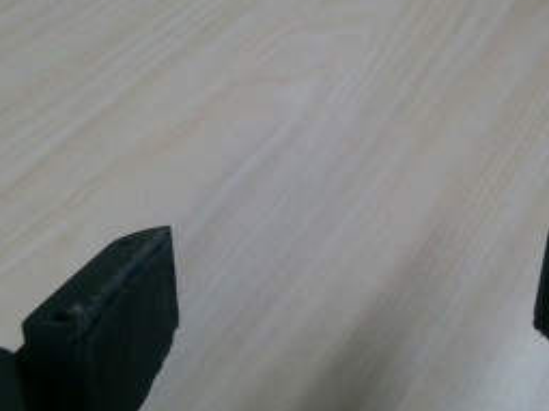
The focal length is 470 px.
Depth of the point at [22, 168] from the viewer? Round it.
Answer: Its depth is about 0.18 m.
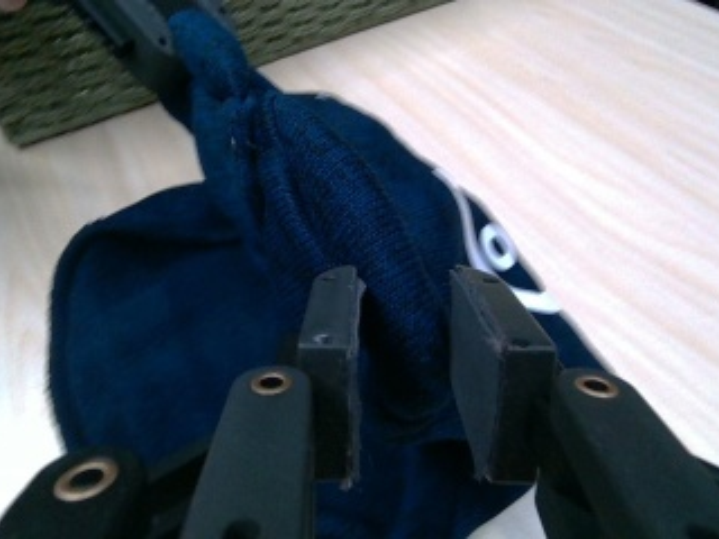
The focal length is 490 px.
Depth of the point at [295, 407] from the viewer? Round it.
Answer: Its depth is about 0.06 m.
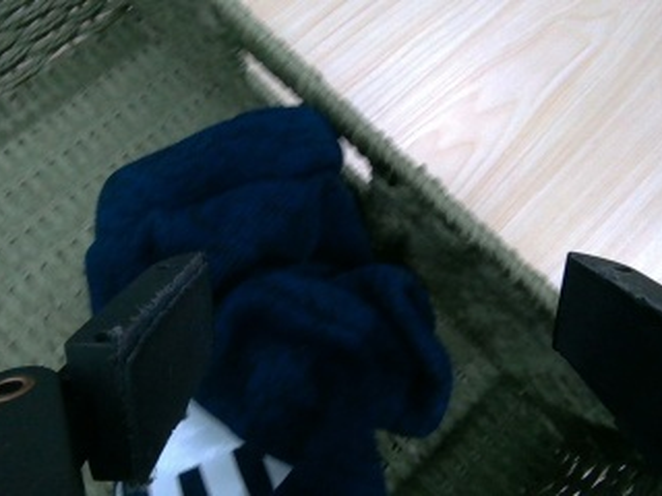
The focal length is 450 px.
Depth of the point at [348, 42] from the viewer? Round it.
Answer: Its depth is about 0.30 m.
